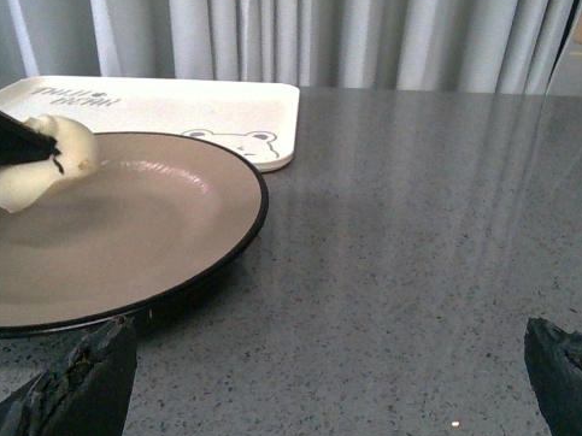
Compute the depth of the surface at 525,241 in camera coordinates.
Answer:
355 mm
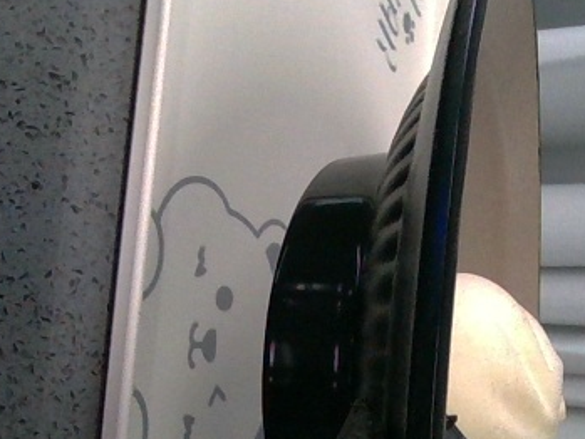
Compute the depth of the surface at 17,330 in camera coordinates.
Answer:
165 mm
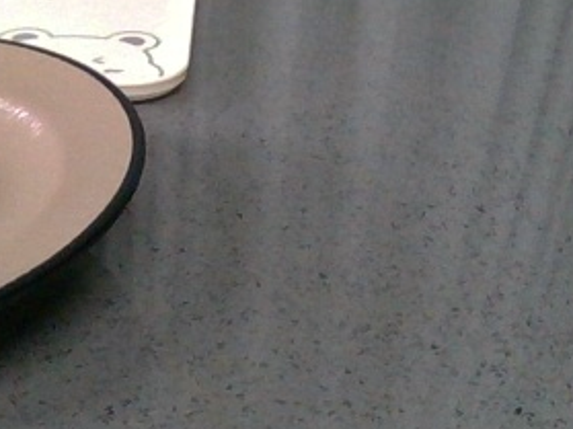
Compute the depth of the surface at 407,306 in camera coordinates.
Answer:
307 mm
